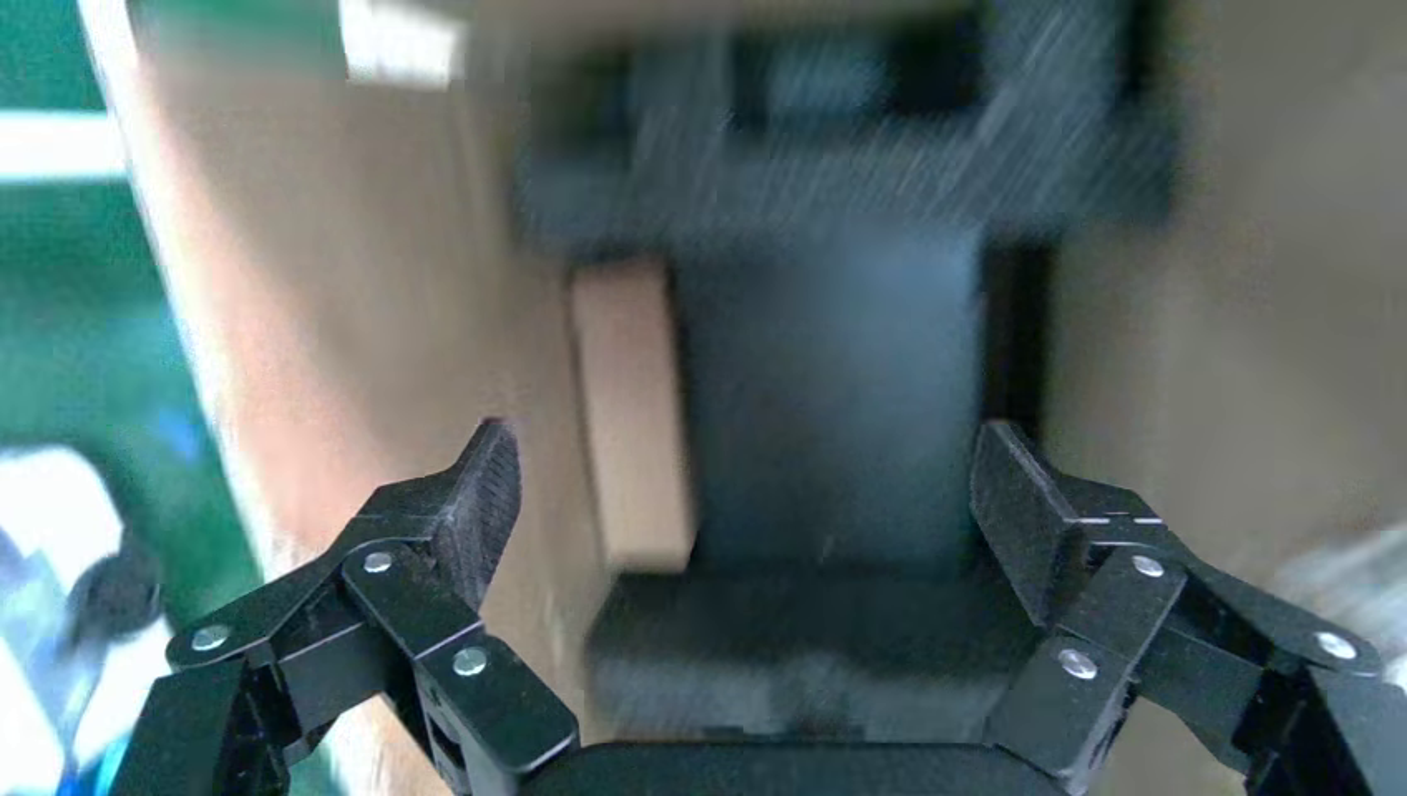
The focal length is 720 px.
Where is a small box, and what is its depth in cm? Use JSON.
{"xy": [632, 415], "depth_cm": 42.4}
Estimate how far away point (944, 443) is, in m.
0.401
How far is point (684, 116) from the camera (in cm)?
31.9
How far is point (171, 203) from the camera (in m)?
0.178
